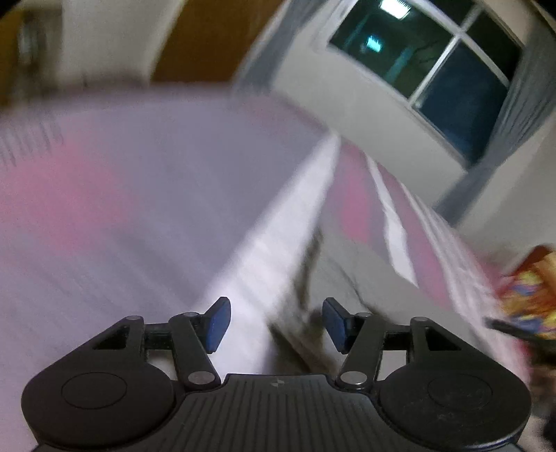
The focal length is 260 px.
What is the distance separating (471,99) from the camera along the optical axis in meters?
1.413

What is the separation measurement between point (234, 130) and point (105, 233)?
332mm

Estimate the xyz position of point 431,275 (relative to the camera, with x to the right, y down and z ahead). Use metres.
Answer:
(0.302, 0.066, 0.447)

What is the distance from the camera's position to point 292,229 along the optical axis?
293 millimetres

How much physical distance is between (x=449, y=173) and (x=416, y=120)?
0.517 m

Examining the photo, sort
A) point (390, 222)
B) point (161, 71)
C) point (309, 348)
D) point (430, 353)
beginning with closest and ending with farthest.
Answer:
point (430, 353) → point (309, 348) → point (390, 222) → point (161, 71)

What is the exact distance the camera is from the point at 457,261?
2.324 feet

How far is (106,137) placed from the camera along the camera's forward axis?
224 millimetres

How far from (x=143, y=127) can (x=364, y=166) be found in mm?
745

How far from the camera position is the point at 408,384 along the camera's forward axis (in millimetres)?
54

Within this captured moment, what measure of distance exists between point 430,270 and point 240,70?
72.24 inches

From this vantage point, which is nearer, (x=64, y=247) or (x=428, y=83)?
(x=64, y=247)

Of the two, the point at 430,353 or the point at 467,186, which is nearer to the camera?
the point at 430,353

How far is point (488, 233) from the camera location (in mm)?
1728

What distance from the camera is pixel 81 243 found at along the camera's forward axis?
13.8 cm

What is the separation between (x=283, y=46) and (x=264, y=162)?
157.7 centimetres

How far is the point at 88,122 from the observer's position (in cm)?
22.1

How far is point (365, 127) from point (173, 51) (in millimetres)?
1686

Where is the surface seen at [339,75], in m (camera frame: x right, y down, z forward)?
(0.448, -1.208, 1.564)

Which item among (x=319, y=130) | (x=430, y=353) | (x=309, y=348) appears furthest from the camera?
(x=319, y=130)

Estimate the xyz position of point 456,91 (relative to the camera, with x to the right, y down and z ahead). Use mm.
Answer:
(1416, -1189, 1430)

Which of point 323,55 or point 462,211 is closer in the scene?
point 323,55

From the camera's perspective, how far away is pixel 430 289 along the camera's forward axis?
0.399m
